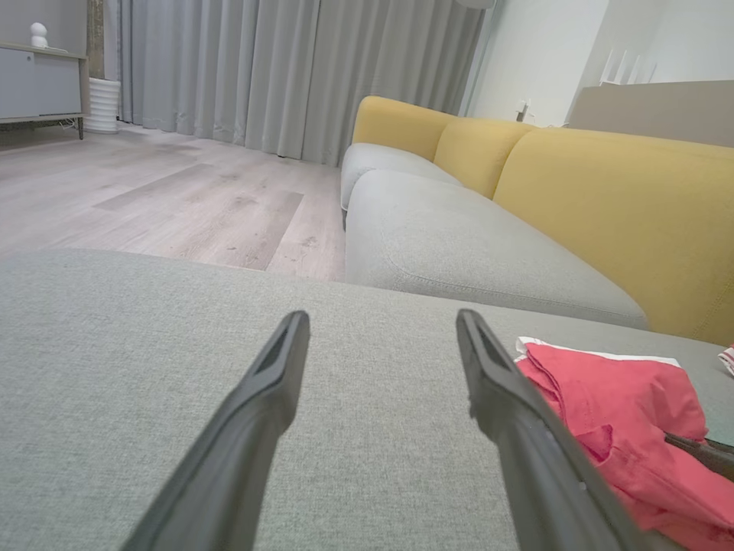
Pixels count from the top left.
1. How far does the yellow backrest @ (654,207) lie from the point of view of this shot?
798 mm
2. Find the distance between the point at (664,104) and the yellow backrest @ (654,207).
681 mm
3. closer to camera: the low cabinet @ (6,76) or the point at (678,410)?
the point at (678,410)
